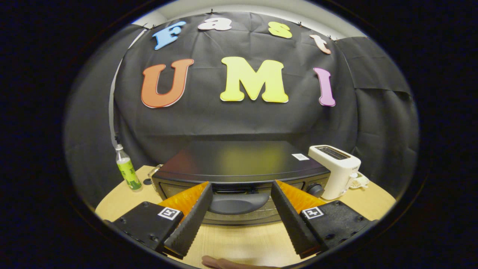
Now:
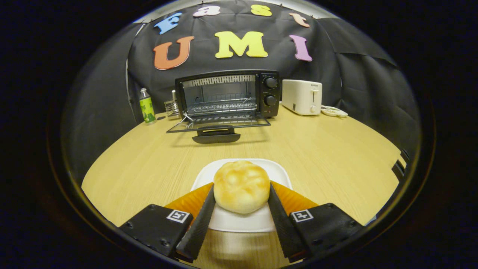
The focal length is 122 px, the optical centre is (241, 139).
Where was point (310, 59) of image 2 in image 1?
[333, 103]
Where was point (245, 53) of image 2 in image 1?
[261, 95]
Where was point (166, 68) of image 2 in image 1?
[155, 107]
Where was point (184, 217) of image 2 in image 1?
on the gripper
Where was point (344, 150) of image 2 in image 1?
out of view
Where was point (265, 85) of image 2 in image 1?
hidden
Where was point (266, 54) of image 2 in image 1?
[286, 99]
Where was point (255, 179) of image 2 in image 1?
out of view
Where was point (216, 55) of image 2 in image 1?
[222, 96]
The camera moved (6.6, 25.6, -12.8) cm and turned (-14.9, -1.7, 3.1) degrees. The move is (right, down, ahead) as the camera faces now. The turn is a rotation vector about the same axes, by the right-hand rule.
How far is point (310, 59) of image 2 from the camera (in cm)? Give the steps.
Match in image 1: (333, 103)
Lens distortion: too large to triangulate
Estimated depth ≈ 60.9 cm
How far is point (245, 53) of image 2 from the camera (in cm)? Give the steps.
Match in image 1: (261, 95)
Lens distortion: too large to triangulate
Estimated depth ≈ 59.7 cm
